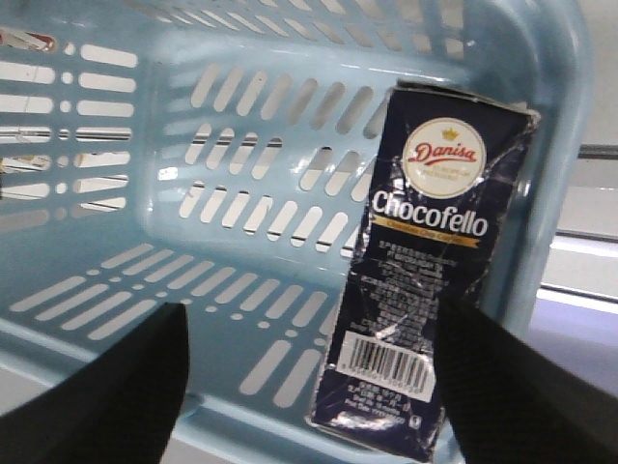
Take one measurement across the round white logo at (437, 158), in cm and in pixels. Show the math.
Real size ≈ 2.1 cm
Endpoints: (402, 158), (485, 158)
Apparent size = 485 − 402 = 83 px
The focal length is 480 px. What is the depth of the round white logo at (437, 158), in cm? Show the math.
Distance = focal length × real size / apparent size = 480 × 2.1 / 83 = 12.1 cm
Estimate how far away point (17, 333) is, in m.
0.228
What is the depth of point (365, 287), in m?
0.140
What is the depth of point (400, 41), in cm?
23.5
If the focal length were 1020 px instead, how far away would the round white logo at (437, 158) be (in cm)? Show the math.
Distance = focal length × real size / apparent size = 1020 × 2.1 / 83 = 25.8 cm
